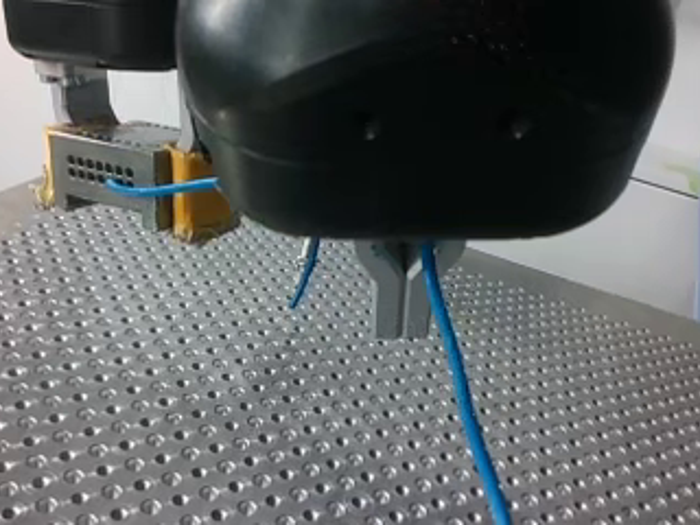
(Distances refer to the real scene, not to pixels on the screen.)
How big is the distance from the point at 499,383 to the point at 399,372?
0.256 feet

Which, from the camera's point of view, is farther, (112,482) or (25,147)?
(25,147)

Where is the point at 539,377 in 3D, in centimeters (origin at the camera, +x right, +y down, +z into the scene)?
(14.5, 8.8, 50.8)

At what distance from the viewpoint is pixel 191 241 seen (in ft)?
0.702

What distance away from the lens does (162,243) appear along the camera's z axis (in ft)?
1.802

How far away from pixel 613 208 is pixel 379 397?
81.9 centimetres

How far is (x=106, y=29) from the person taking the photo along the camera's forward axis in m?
0.183

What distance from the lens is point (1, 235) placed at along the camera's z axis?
19.63 inches

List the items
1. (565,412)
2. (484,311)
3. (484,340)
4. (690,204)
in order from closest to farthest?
1. (565,412)
2. (484,340)
3. (484,311)
4. (690,204)

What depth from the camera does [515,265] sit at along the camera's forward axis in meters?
0.706

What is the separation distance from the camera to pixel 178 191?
20.5 cm

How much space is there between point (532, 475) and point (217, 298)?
25.1 cm

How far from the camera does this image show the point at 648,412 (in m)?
0.505

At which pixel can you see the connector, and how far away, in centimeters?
(103, 169), 21.1 centimeters

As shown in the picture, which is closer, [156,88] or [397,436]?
[397,436]

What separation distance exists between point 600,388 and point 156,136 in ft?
1.381

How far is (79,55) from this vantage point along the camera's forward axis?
0.625ft

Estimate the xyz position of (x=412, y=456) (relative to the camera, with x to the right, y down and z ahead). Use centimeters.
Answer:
(3.7, 11.4, 39.1)

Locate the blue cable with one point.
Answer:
(464, 414)
